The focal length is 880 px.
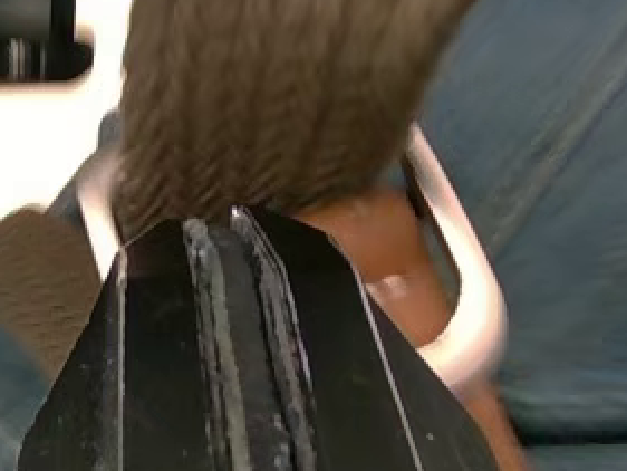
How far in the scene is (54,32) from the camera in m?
0.102

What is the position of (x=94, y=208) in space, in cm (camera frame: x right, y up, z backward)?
(-2.7, 0.3, -10.7)

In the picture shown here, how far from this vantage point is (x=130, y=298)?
71 millimetres

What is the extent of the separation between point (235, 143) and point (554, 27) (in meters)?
0.168

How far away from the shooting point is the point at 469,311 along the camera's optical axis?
0.100 m

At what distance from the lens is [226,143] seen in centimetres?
9.5

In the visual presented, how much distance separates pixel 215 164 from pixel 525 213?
12.9cm

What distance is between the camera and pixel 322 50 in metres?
0.087

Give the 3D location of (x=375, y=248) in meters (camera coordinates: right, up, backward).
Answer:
(0.006, -0.001, -0.098)

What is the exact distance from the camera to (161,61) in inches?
3.54

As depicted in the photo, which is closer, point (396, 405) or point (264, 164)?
point (396, 405)

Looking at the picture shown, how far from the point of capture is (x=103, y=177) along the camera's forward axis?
0.343 feet

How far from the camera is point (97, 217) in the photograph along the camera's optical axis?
10.7cm

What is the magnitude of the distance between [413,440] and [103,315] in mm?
26

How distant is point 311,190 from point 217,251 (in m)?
0.023

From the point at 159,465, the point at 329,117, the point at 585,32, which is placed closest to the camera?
the point at 159,465

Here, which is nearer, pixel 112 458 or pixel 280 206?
pixel 112 458

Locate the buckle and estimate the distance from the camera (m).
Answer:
(454, 293), 0.104 m
